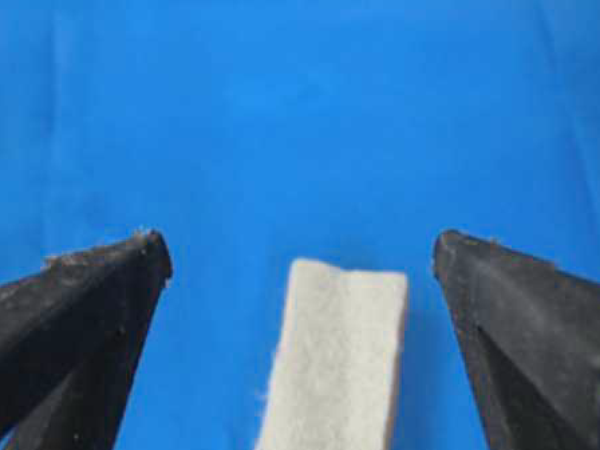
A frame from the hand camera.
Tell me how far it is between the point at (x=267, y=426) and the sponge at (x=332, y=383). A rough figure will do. roughly 3 cm
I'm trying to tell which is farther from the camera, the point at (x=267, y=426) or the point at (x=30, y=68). the point at (x=30, y=68)
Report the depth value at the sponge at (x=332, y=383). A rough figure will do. roughly 37 cm
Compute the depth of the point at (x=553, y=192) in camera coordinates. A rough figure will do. roughly 45 cm
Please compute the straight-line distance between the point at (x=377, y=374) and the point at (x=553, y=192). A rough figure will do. roughly 15 cm
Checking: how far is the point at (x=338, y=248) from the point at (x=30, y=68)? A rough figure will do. roughly 21 cm
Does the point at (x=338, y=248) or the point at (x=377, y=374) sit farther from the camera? the point at (x=338, y=248)
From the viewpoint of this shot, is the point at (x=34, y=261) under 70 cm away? yes
